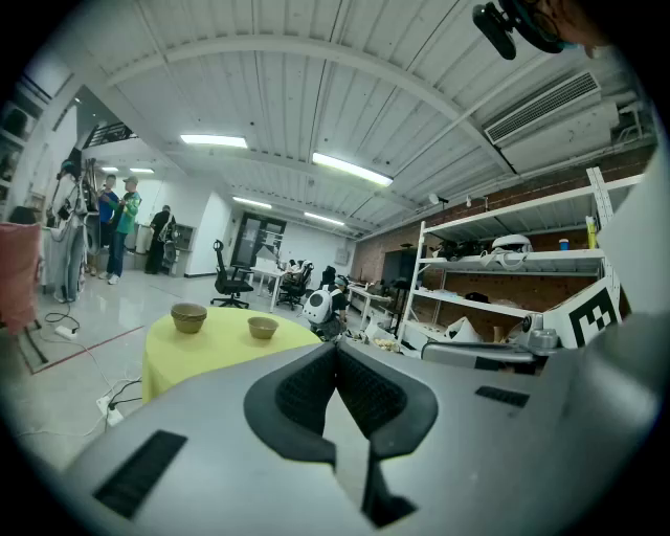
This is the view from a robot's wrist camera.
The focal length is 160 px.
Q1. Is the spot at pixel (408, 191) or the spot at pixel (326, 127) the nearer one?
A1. the spot at pixel (326, 127)

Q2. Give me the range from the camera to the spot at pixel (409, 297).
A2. 6.8 feet

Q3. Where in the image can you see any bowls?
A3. (188, 318)

